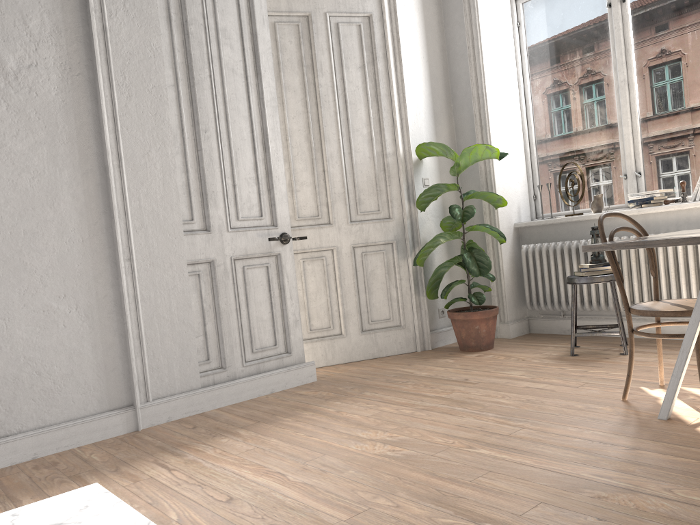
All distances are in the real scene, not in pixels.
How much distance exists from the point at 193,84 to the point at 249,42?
0.55 meters

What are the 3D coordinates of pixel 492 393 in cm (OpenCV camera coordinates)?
(78, 69, 333)

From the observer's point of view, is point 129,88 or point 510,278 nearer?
point 129,88

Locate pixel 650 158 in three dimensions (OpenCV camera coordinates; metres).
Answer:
(2.23, -0.81, 4.50)

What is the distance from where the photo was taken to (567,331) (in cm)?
488

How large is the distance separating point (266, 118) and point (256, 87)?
21 cm

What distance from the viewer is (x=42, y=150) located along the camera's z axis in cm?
311

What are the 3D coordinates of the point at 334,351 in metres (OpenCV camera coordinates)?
(-0.12, 0.64, 4.63)

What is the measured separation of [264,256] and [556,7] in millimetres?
3181

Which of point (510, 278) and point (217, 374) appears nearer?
point (217, 374)

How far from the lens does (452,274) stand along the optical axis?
512 centimetres

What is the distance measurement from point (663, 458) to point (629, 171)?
9.65 ft

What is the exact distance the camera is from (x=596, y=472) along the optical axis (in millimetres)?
2133

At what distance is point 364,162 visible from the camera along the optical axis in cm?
472

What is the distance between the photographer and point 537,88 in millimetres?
5143

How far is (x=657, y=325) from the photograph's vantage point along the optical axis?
9.99 feet

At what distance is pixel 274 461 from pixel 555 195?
3555mm

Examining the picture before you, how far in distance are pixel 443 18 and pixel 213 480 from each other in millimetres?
4273

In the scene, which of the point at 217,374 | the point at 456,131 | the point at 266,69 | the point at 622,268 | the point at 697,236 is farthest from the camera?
the point at 456,131

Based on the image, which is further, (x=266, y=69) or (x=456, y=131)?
(x=456, y=131)

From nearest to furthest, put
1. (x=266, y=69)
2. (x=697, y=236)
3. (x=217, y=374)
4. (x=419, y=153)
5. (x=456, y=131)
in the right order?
(x=697, y=236), (x=217, y=374), (x=266, y=69), (x=419, y=153), (x=456, y=131)

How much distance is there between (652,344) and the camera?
4175mm

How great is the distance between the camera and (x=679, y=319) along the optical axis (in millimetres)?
4234
